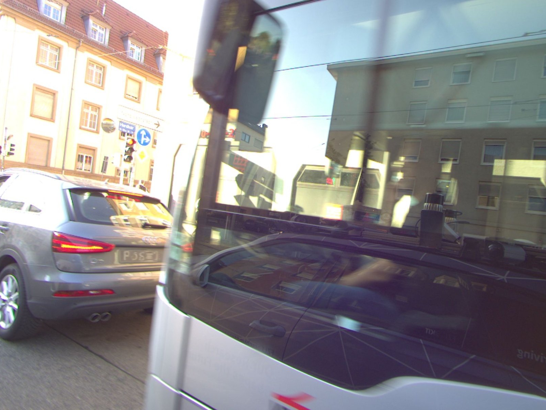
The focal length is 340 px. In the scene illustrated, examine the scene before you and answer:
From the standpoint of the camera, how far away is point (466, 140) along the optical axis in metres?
1.07

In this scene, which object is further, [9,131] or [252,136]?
[9,131]

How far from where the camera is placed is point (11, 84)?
23783 mm

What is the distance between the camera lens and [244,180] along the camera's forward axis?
1.30 meters

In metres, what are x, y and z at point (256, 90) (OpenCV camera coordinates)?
(-0.07, -0.46, 1.43)

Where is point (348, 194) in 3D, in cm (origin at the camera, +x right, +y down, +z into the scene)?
(25, -3, 108)

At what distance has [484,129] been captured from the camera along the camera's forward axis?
0.99m

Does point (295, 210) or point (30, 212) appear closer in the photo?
point (295, 210)

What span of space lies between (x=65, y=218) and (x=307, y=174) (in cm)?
281

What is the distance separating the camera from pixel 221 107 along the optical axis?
1.41 metres

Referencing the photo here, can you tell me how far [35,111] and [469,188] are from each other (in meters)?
30.7

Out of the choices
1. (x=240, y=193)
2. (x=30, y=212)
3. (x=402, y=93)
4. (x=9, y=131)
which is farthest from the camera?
(x=9, y=131)

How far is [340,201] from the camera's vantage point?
121 cm

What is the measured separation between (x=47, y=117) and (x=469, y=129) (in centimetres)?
3086

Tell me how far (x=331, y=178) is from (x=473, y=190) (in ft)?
1.51

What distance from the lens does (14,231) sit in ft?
10.6

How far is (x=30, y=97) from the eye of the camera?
81.2ft

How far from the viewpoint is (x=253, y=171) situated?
1.31 m

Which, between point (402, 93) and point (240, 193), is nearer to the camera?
point (402, 93)

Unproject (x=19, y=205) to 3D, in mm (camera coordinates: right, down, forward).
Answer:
(-2916, 10, 4028)

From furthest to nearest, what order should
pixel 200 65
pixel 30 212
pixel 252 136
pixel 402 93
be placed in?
pixel 30 212, pixel 252 136, pixel 200 65, pixel 402 93

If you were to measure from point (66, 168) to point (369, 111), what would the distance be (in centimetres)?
3066

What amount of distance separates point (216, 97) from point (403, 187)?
2.73 ft
